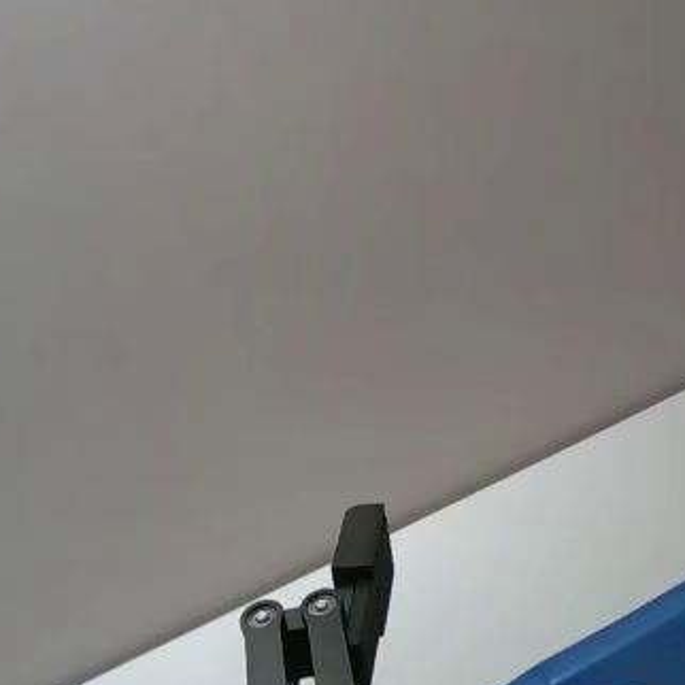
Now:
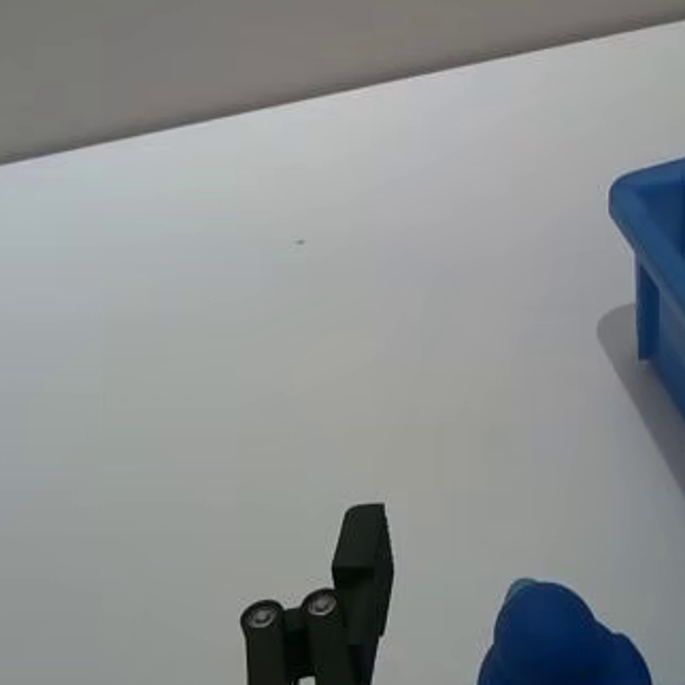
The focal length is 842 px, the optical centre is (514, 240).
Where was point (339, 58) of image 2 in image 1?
[240, 577]
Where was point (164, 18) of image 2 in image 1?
[73, 588]
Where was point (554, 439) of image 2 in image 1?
out of view
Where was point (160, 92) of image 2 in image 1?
[75, 654]
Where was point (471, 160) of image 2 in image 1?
hidden
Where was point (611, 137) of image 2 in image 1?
[482, 617]
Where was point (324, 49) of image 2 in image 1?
[224, 574]
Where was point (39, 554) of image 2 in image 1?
out of view
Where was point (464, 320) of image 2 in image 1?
out of view
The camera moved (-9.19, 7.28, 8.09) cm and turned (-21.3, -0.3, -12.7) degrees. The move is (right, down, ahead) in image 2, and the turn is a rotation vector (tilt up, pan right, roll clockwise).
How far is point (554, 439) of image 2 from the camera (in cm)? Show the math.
Match in image 1: out of view, so can't triangulate
Depth ≈ 29.4 cm
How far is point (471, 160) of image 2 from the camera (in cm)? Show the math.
Match in image 1: hidden, so can't triangulate
Depth ≈ 42.6 cm
